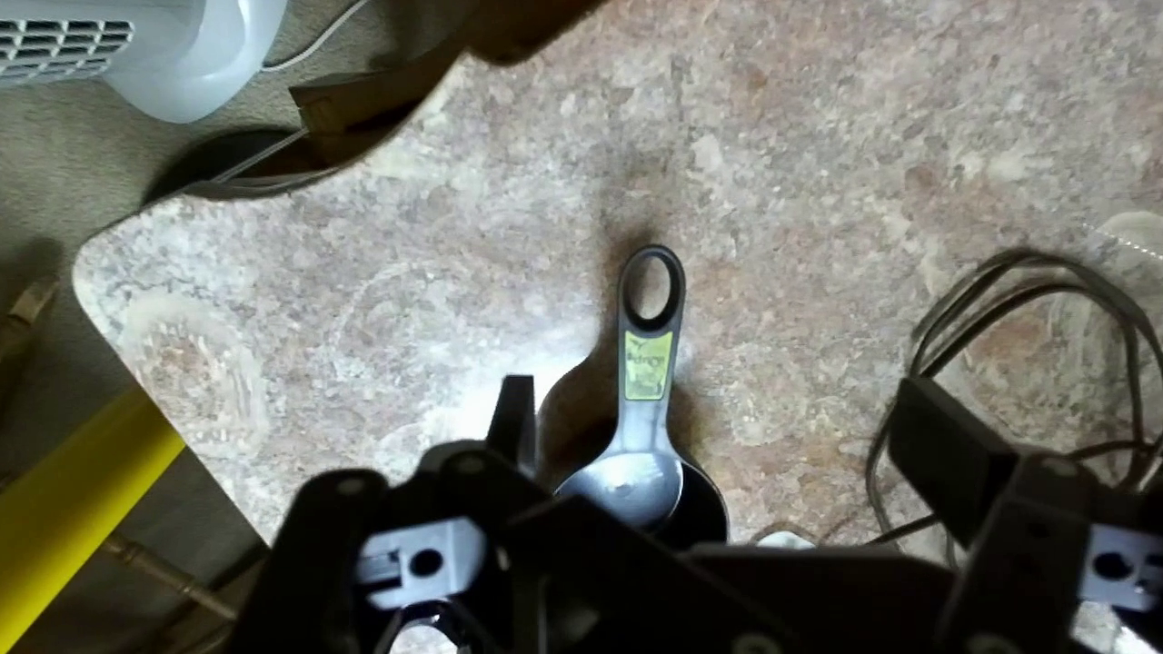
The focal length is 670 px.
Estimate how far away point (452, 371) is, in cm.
27.5
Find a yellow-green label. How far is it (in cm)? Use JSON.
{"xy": [648, 351], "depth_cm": 23.6}
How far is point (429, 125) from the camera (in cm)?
23.4
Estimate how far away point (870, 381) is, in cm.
29.2
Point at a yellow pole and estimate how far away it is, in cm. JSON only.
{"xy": [70, 498], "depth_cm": 41.5}
